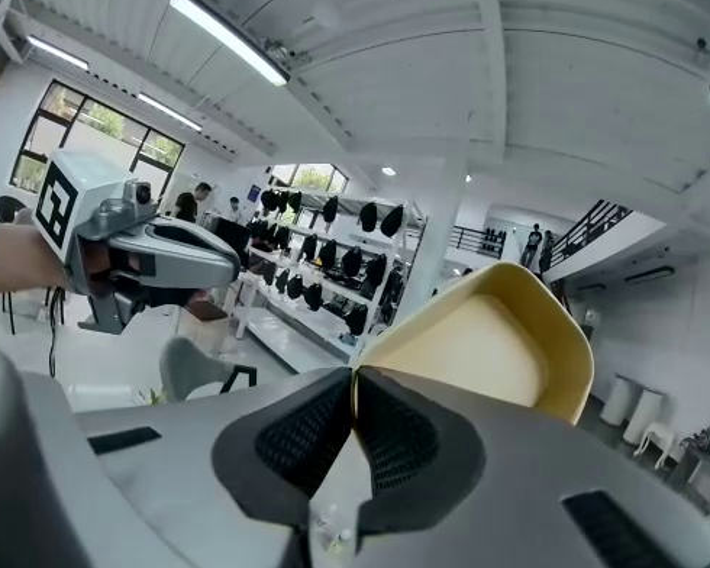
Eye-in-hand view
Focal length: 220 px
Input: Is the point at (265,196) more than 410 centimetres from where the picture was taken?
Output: no
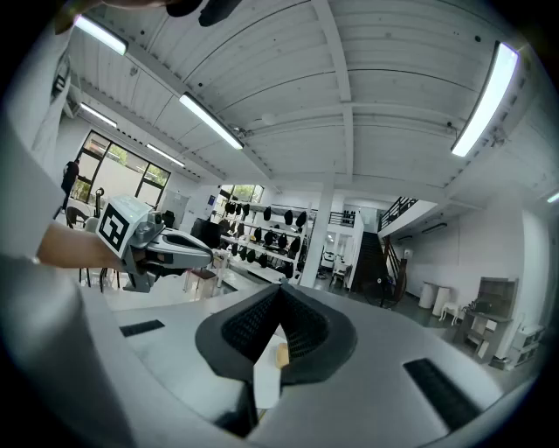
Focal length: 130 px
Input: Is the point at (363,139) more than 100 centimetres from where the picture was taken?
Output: yes
